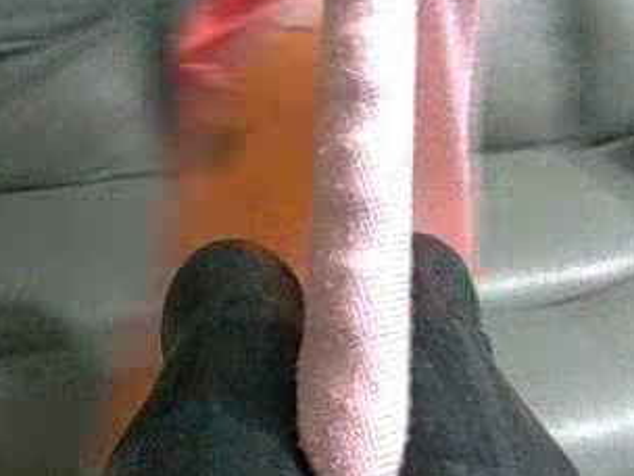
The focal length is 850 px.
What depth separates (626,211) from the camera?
95.7 centimetres

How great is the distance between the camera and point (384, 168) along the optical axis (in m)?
0.07

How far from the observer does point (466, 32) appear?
13.3cm

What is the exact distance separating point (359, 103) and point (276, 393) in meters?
0.03

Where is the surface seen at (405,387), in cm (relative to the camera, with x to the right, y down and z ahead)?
(0.7, 1.1, 6.5)

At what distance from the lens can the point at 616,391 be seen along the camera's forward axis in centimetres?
71.8

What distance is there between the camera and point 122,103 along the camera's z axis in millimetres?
969

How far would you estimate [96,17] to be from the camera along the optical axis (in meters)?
0.95

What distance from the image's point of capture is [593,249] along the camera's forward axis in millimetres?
897

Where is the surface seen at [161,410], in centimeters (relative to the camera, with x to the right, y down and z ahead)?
(-1.2, 1.3, 6.5)

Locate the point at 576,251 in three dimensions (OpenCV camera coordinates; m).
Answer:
(0.265, 0.014, 0.890)

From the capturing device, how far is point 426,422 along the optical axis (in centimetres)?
6.4

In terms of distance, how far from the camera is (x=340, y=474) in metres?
0.06
